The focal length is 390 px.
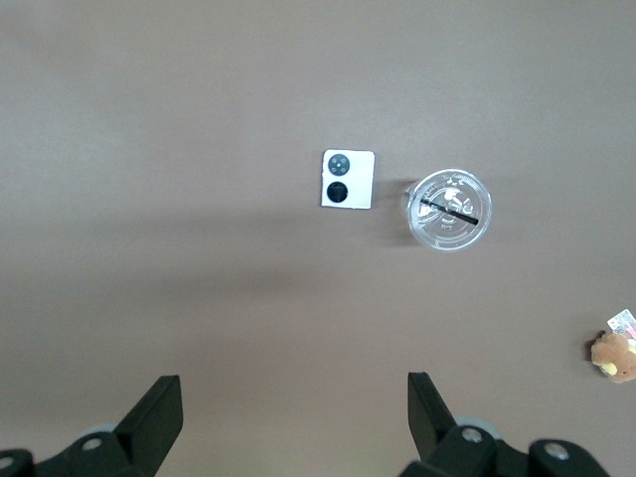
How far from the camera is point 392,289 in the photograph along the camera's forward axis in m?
0.609

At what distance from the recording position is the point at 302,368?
638 millimetres

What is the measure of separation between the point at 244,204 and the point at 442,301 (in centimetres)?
34.6

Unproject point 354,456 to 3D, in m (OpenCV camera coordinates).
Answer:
(0.059, 0.378, 0.666)

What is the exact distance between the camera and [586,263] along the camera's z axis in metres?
0.592

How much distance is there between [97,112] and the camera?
0.572 m

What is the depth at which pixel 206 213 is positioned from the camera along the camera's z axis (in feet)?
1.953

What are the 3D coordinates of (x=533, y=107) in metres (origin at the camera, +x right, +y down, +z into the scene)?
(0.308, -0.192, 0.553)

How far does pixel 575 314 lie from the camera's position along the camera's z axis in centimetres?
60.7

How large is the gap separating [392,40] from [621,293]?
52.6 centimetres

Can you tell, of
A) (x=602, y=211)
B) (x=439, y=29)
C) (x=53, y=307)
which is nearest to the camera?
(x=439, y=29)

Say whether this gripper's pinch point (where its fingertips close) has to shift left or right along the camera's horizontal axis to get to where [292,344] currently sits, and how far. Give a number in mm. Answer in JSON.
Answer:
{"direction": "left", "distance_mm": 35}

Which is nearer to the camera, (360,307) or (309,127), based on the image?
(309,127)

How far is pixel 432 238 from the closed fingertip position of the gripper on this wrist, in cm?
33.2

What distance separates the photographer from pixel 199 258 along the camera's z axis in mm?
609

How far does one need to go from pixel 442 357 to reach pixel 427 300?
0.101 m

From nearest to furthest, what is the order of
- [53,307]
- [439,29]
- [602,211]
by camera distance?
[439,29], [602,211], [53,307]

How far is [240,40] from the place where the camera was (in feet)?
1.798

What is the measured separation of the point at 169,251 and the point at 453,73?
505 mm

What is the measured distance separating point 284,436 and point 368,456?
15.0cm

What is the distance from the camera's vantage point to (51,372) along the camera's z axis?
652 millimetres

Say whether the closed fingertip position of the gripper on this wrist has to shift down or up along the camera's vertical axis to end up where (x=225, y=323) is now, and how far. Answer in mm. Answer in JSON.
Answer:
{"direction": "down", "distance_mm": 76}

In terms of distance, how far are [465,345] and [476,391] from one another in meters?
0.085

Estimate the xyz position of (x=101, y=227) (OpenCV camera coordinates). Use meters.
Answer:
(-0.345, -0.021, 0.604)

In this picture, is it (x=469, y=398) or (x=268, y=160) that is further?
(x=469, y=398)

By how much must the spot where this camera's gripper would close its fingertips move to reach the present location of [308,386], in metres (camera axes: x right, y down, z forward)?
(-0.009, 0.185, 0.480)
